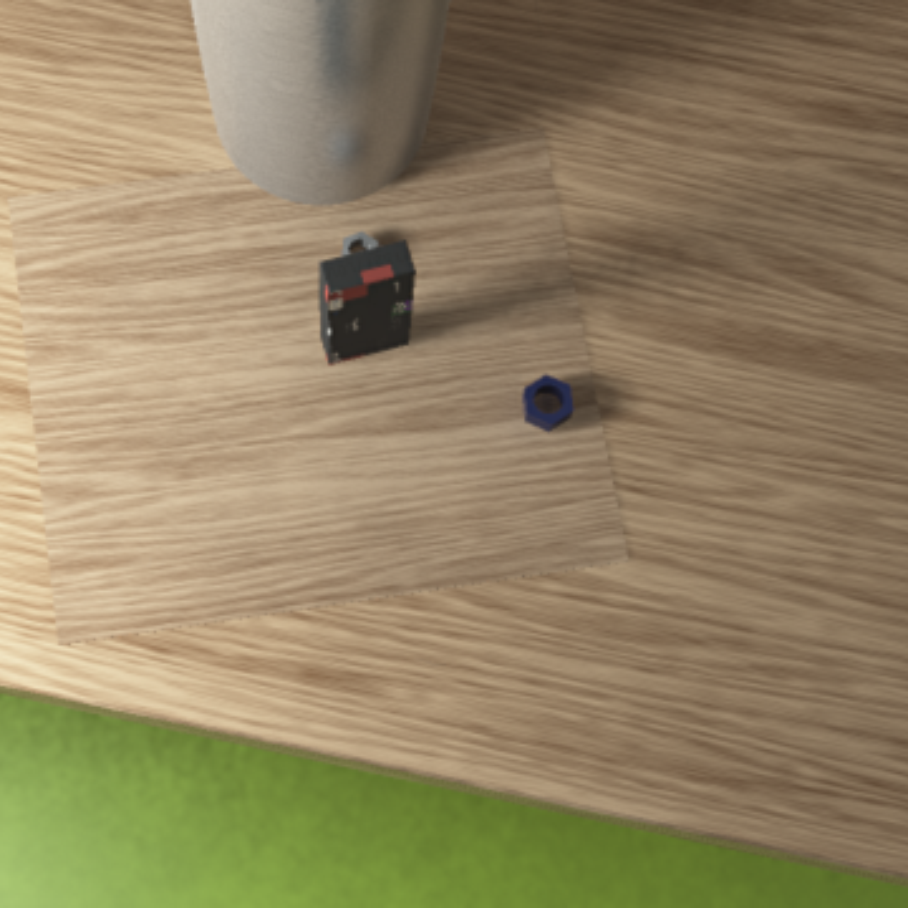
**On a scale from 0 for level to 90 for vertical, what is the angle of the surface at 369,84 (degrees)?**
89 degrees

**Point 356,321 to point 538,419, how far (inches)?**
4.6 in

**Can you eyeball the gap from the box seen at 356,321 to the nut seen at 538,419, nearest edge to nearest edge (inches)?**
2.7 in

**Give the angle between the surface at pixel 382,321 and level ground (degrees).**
90 degrees

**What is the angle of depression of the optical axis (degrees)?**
72 degrees

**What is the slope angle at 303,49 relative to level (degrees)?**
89 degrees

